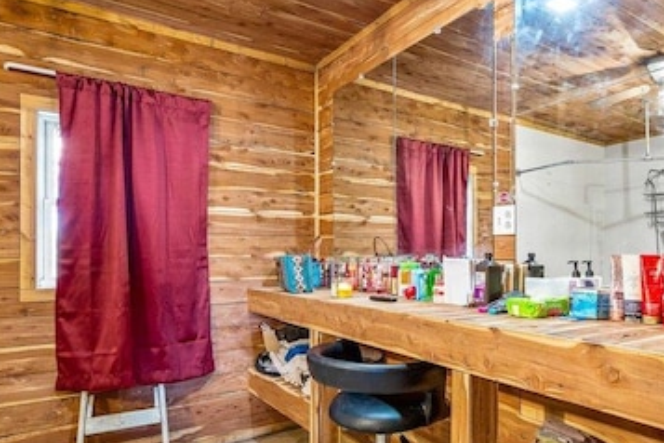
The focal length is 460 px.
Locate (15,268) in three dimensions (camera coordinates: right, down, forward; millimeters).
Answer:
(-1480, 259, 2658)

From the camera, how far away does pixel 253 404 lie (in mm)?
3040

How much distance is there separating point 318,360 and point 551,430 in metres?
0.79

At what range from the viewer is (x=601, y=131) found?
229 centimetres

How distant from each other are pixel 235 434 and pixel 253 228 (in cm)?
129

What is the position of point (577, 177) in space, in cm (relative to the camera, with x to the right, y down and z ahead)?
(121, -22, 209)

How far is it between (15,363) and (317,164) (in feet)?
6.32

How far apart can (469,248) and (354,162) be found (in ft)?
3.48

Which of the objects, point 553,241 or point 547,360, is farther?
point 553,241

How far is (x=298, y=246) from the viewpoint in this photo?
10.6 feet

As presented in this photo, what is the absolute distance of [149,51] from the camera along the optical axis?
2.96m

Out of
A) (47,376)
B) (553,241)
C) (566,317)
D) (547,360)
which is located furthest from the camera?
(47,376)

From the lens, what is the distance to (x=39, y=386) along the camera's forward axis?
2.65 meters

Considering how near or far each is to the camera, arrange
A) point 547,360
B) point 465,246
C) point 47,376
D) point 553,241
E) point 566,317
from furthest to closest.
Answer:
point 47,376 > point 465,246 > point 553,241 > point 566,317 > point 547,360

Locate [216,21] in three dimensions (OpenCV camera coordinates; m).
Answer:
(-0.56, -1.06, 2.84)

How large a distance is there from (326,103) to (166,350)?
1.78 meters

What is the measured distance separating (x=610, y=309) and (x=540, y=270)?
1.64ft

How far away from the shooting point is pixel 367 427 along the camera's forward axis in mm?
1449

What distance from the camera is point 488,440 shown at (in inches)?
49.2

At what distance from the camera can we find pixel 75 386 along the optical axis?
2608 millimetres

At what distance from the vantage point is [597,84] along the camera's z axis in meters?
2.32

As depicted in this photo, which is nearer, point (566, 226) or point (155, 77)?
point (566, 226)

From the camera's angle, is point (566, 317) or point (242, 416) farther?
point (242, 416)
